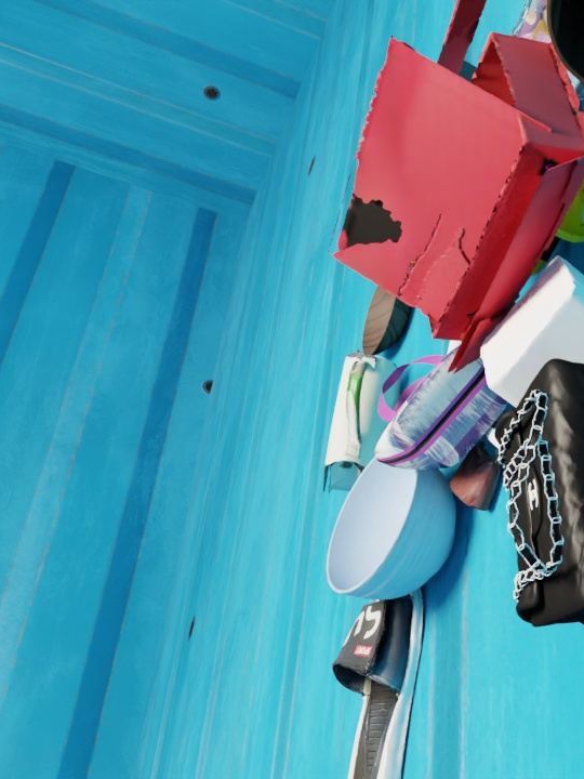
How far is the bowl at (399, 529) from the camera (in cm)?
91.0
